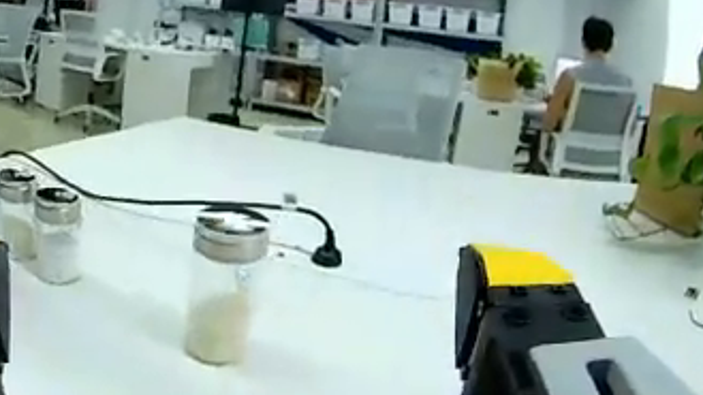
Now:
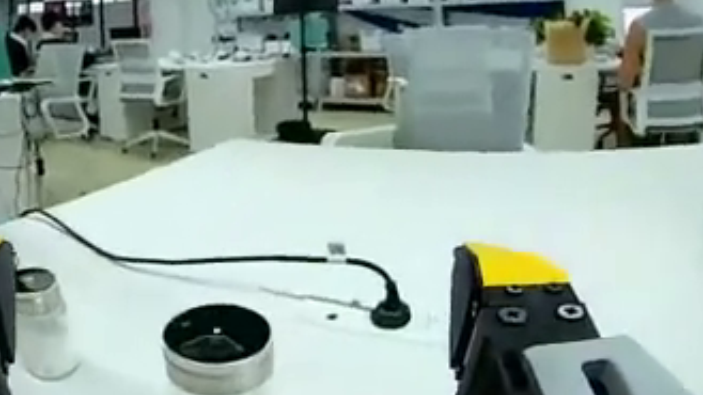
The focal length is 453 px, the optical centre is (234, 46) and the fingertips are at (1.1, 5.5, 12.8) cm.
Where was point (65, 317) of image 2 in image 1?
[78, 232]
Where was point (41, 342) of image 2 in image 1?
[53, 252]
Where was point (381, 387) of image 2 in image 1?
[323, 311]
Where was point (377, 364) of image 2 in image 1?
[318, 293]
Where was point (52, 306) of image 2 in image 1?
[72, 219]
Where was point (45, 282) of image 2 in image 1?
[69, 197]
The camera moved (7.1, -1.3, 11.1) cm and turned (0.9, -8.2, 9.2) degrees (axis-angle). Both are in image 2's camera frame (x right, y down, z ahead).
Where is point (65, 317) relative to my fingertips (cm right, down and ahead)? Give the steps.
Match in image 1: (78, 232)
Lens distortion: too large to triangulate
Depth by eye ≈ 28.3 cm
Right of the camera ≈ -12.9 cm
Down from the camera ≈ 20.7 cm
From the fingertips = (right, down, depth) − fingertips = (-12.9, 20.7, 28.3) − (1.1, 5.5, 12.8) = (-14.0, 15.2, 15.5) cm
Is that point where the fingertips would close? no
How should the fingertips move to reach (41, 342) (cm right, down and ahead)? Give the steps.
Match in image 1: (53, 252)
Lens distortion: too large to triangulate
Depth by eye ≈ 26.4 cm
Right of the camera ≈ -14.5 cm
Down from the camera ≈ 22.4 cm
From the fingertips = (right, down, depth) − fingertips = (-14.5, 22.4, 26.4) − (1.1, 5.5, 12.8) = (-15.6, 16.9, 13.6) cm
Is that point where the fingertips would close? no
